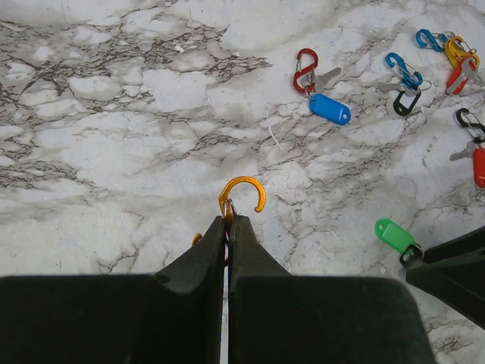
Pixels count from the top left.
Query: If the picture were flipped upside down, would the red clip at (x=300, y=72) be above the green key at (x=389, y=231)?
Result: No
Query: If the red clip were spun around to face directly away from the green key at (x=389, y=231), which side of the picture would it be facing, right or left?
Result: Left
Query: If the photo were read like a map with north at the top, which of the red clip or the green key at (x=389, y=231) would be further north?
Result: The red clip
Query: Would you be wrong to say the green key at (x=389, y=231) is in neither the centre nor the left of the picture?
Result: No
